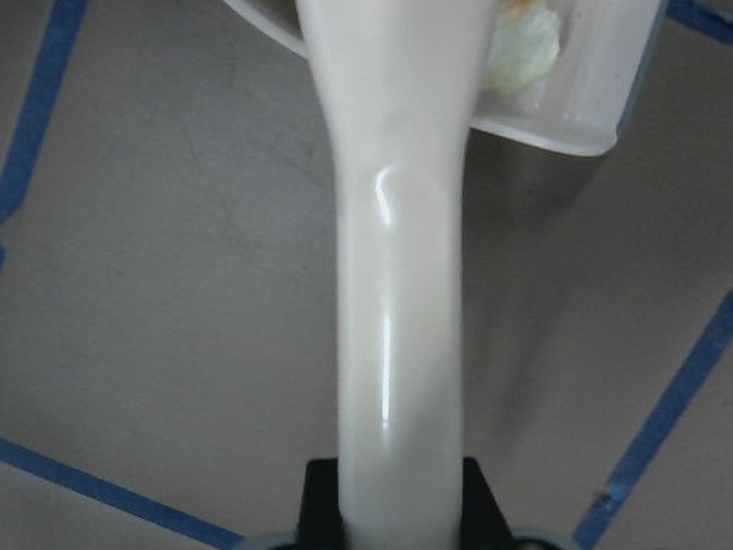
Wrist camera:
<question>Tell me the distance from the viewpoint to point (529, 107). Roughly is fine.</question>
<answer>It's roughly 0.22 m from the lens.</answer>
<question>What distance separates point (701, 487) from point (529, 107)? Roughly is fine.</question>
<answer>That's roughly 0.15 m.</answer>
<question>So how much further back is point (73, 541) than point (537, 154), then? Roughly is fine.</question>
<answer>Approximately 0.05 m.</answer>
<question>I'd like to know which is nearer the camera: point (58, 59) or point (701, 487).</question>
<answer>Point (58, 59) is in front.</answer>
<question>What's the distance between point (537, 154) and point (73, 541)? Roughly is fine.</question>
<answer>approx 0.23 m</answer>
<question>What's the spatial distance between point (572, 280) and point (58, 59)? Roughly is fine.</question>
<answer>0.18 m or so.</answer>
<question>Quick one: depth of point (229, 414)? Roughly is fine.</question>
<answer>About 0.25 m.</answer>
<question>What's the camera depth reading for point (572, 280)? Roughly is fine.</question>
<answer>Somewhere near 0.23 m.</answer>
